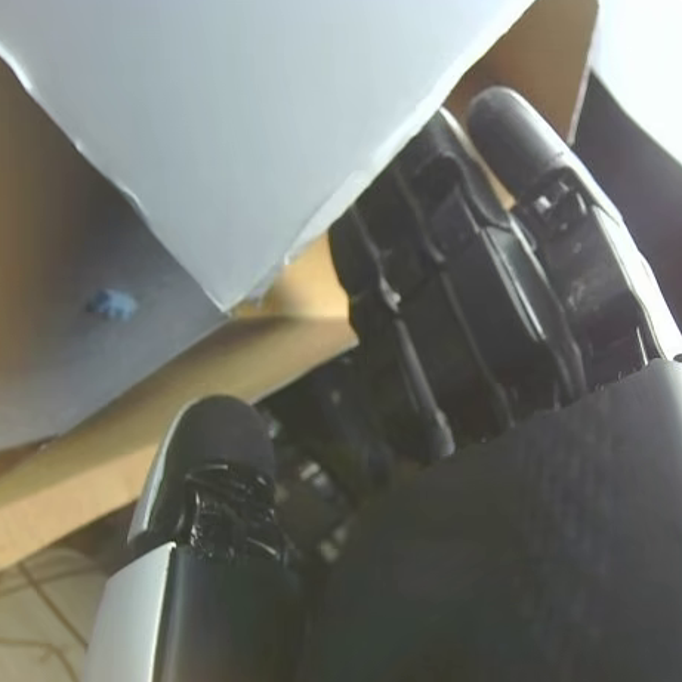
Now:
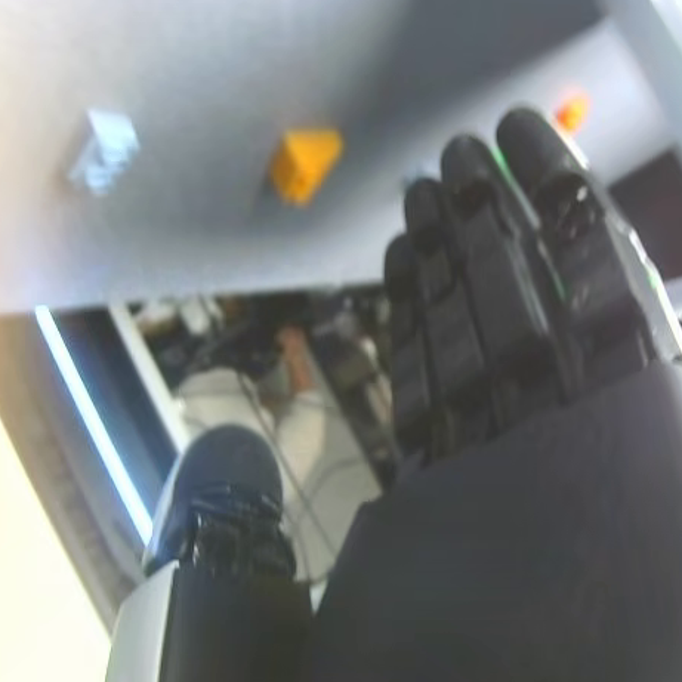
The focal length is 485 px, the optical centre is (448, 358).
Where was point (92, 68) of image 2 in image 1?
out of view
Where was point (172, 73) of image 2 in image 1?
out of view
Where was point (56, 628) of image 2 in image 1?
out of view
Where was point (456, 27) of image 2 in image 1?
[24, 159]
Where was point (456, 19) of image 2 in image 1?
[17, 153]
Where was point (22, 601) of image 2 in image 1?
out of view
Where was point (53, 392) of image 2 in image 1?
out of view
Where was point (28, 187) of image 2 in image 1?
out of view
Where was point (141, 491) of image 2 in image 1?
out of view
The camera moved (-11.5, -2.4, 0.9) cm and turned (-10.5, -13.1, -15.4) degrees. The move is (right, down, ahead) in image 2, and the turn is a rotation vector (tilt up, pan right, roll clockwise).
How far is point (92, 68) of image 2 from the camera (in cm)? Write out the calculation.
In image 1: out of view, so can't triangulate
Estimated depth ≈ 16.0 cm
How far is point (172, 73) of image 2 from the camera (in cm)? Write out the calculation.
In image 1: out of view, so can't triangulate
Estimated depth ≈ 17.8 cm
